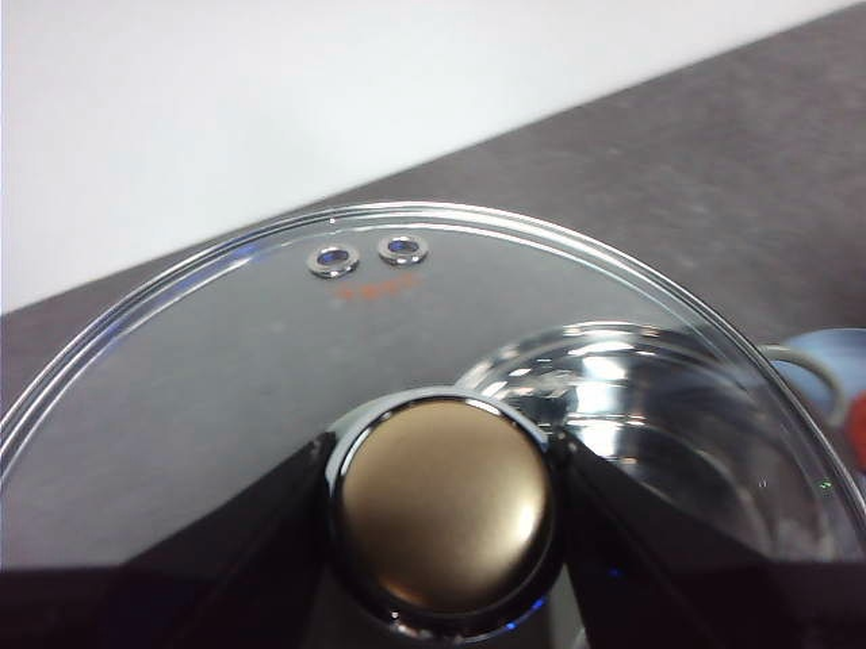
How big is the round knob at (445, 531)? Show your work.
Actual span ~ 3.6 cm
Edges: (445, 399), (445, 613)
Span in pixels = 613 - 399 = 214 px
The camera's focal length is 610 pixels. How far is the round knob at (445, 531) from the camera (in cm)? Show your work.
Depth = focal length * actual span / span in pixels = 610 * 3.6 / 214 = 10.3 cm
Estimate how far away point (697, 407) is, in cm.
18.0
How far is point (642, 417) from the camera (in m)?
0.18
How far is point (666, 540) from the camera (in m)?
0.09
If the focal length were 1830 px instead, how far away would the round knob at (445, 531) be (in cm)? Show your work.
Depth = focal length * actual span / span in pixels = 1830 * 3.6 / 214 = 30.8 cm
